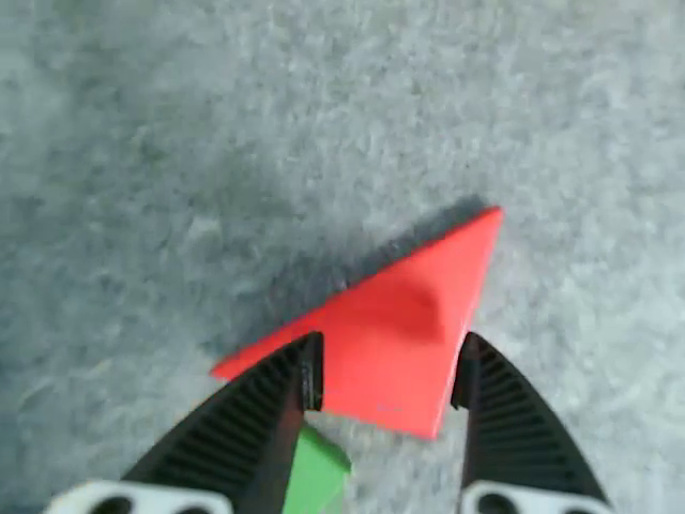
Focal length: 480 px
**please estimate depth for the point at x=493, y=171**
about 140mm

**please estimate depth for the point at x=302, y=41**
about 141mm

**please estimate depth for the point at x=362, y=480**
about 149mm

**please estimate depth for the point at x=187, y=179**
about 145mm

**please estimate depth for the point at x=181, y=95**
about 144mm

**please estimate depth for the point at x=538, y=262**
about 141mm

